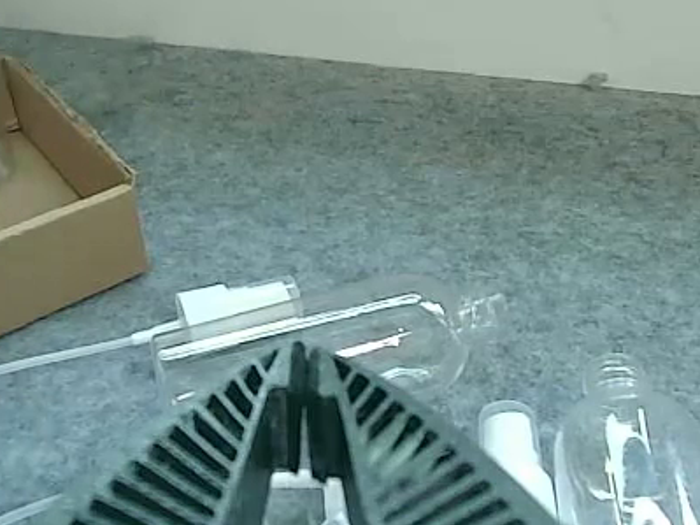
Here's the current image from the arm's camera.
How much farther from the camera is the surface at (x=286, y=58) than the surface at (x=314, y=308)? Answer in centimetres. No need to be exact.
roughly 16 centimeters
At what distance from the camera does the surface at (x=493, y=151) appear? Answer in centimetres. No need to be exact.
roughly 38 centimeters
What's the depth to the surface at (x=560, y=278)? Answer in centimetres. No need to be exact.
roughly 31 centimeters
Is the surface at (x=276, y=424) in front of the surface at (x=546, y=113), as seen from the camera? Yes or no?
yes
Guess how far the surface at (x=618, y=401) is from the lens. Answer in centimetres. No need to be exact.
roughly 26 centimeters
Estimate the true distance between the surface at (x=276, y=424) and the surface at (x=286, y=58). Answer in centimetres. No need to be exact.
roughly 37 centimeters
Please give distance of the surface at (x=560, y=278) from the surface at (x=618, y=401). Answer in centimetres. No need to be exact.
roughly 6 centimeters
